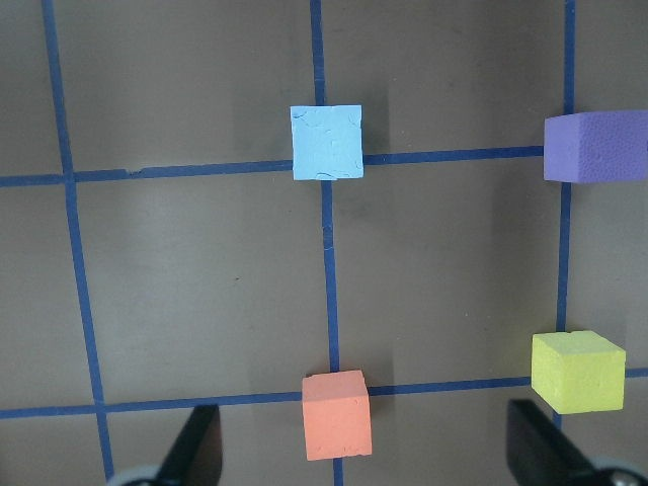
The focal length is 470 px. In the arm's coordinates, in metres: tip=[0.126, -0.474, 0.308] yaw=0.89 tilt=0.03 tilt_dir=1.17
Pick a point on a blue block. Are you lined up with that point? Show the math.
Blue block: at (327, 136)
Where the gripper would land: (329, 269)
Offset right in the picture ≈ -0.001 m
Offset up in the picture ≈ 0.122 m
Picture right, in the arm's axes = (cos(yaw), sin(yaw)) = (cos(0.89), sin(0.89)) = (0.629, 0.777)
Picture up, in the arm's axes = (-sin(yaw), cos(yaw)) = (-0.777, 0.629)
Move = offset right · picture right + offset up · picture up = -0.001 · (0.629, 0.777) + 0.122 · (-0.777, 0.629) = (-0.095, 0.076) m
Target = tip + move = (0.126, -0.474) + (-0.095, 0.076) = (0.031, -0.398) m
Length of the move = √((-0.095)² + 0.076²) = 0.122 m
Lined up (within 0.02 m)? 0.122 ≥ 0.02, so no
